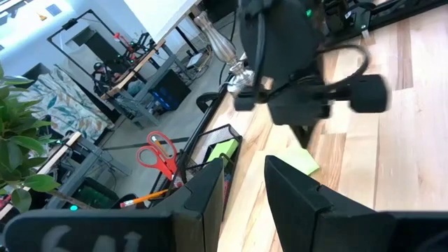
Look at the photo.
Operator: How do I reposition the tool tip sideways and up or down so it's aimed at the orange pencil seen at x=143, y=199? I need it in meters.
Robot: 0.158 m left and 0.204 m down.
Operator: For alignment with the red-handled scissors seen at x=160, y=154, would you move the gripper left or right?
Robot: Left.
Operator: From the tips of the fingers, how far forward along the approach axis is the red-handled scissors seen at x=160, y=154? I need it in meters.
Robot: Roughly 0.309 m.
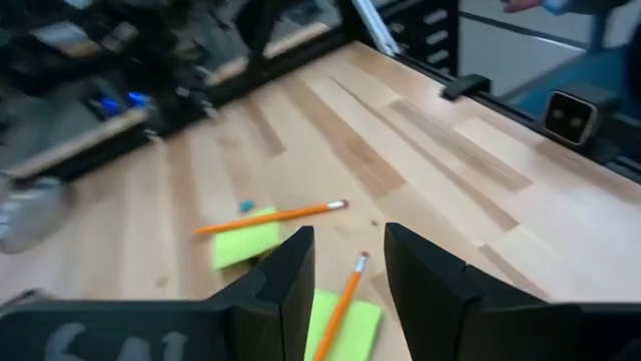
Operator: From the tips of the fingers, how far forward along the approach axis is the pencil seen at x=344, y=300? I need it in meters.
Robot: Roughly 0.113 m.
